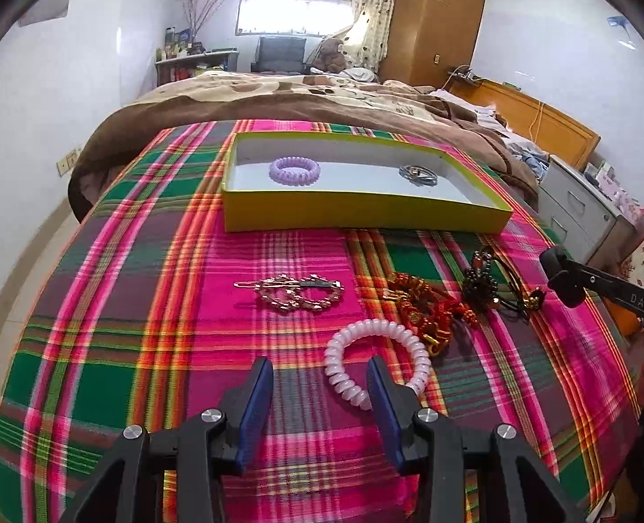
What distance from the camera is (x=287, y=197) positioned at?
0.182 meters

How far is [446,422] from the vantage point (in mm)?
67

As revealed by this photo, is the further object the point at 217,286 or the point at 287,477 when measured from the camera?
the point at 217,286

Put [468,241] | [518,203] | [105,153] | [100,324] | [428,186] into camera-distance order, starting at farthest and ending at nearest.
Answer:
[105,153] → [518,203] → [428,186] → [468,241] → [100,324]

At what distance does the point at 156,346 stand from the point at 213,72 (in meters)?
1.889

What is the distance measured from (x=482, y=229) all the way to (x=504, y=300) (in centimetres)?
9.9

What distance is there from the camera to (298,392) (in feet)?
0.385

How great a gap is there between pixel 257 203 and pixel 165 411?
13.9 cm

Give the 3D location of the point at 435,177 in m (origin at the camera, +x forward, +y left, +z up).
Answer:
(0.322, -0.146, 0.111)

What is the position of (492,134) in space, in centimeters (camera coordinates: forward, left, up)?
(106.9, -84.0, 66.2)

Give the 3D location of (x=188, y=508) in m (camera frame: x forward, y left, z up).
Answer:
(0.035, 0.030, -0.052)

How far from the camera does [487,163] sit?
0.810m

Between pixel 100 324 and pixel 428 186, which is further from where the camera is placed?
pixel 428 186

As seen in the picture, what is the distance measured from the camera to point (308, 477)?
0.087 metres

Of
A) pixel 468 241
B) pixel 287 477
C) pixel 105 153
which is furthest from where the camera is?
pixel 105 153

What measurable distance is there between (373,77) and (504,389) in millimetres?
2923

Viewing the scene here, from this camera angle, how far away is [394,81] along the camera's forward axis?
1473 millimetres

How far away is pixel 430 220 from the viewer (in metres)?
0.224

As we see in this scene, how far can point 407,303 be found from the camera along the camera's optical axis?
15.3 centimetres

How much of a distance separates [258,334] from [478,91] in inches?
93.52

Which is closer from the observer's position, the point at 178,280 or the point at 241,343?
the point at 241,343

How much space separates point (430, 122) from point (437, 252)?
1037 mm

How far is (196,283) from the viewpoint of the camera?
0.156m
